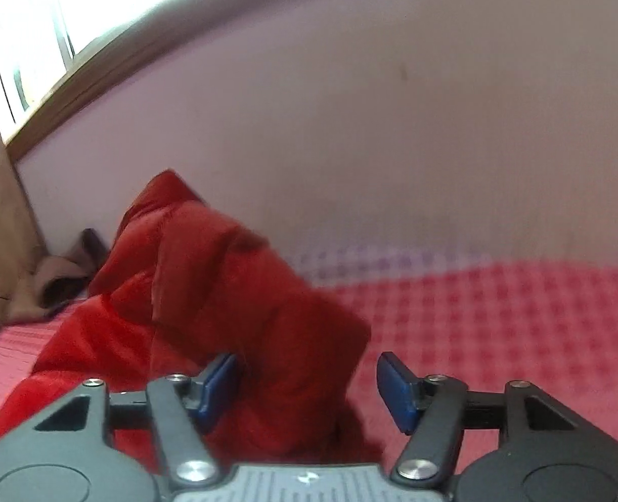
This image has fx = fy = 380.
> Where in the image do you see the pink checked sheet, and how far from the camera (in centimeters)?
x=540, y=317, 31 centimeters
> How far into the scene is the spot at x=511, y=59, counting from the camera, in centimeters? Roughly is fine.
30
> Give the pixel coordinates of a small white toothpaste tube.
No small white toothpaste tube visible
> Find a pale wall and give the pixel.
x=413, y=135
